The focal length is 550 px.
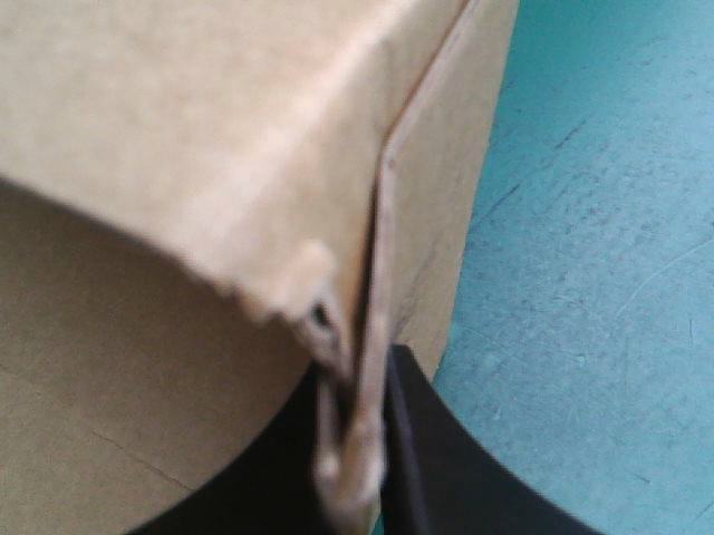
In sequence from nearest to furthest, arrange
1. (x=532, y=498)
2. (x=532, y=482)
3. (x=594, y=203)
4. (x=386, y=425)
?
(x=532, y=498) < (x=386, y=425) < (x=532, y=482) < (x=594, y=203)

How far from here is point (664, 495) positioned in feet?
0.680

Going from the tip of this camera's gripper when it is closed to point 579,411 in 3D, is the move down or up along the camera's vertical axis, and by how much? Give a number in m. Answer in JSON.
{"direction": "down", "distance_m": 0.037}

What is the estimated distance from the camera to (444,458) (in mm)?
77

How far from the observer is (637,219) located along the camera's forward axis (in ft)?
0.865

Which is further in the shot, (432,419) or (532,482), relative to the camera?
(532,482)

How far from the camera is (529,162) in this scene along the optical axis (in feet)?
0.944

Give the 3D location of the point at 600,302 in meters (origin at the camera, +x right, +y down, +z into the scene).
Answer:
(0.109, 0.027, 0.246)

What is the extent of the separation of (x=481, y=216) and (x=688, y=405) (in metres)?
0.118

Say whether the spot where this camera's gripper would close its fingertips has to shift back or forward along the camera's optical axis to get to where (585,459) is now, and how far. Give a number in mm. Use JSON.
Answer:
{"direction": "forward", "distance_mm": 95}

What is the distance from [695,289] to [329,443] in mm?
223

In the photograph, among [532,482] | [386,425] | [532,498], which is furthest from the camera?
[532,482]

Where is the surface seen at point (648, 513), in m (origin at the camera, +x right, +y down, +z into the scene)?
(0.108, 0.100, 0.205)

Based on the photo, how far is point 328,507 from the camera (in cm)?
6.4

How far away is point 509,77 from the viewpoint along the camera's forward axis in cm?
31.8

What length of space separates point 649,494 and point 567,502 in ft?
0.100

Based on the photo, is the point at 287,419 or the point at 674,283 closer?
the point at 287,419

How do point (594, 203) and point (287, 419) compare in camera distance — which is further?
point (594, 203)

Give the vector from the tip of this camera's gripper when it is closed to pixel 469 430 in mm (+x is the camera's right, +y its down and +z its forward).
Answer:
(45, 46, 106)

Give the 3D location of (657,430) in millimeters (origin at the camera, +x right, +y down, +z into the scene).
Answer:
(119, 74, 218)

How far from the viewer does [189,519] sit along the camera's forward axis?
2.39 inches

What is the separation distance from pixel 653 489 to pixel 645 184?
0.460ft

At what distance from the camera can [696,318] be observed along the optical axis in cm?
23.7

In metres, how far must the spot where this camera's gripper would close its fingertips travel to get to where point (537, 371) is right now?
0.138

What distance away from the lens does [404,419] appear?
8.7cm

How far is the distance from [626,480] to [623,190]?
0.441ft

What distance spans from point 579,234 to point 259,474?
0.228m
